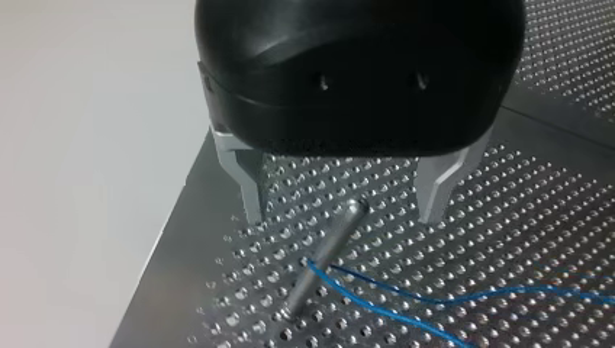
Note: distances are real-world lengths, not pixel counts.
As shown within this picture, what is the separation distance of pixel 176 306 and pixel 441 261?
0.230m

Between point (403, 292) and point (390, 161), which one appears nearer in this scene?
point (403, 292)

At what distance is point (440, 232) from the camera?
0.413 m

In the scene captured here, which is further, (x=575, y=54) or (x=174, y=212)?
(x=575, y=54)

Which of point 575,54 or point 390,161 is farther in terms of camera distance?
point 575,54

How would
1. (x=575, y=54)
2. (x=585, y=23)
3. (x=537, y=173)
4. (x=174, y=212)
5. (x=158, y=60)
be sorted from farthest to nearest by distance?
(x=585, y=23) > (x=575, y=54) > (x=537, y=173) > (x=158, y=60) > (x=174, y=212)

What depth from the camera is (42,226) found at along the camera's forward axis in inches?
12.70

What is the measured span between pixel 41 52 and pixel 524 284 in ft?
1.611

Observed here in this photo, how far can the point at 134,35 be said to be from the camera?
17.79 inches

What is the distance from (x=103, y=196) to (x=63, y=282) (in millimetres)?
72

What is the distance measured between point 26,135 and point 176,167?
118 millimetres

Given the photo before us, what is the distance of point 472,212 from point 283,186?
0.624ft

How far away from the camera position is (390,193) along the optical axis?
0.422 m

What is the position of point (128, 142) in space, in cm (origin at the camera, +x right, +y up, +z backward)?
(-15.8, 3.8, -37.9)

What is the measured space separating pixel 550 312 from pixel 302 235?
9.26 inches

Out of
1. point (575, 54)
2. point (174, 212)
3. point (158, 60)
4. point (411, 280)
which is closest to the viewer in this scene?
point (174, 212)

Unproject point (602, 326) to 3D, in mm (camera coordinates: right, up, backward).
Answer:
(266, -128, -404)

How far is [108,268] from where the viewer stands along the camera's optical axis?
319 mm

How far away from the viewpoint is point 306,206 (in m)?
0.391

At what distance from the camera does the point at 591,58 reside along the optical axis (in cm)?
66.1

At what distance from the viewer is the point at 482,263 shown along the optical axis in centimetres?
40.8

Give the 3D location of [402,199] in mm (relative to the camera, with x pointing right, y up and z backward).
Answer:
(86, -11, -422)

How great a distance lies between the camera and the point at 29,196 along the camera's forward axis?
33.2 cm
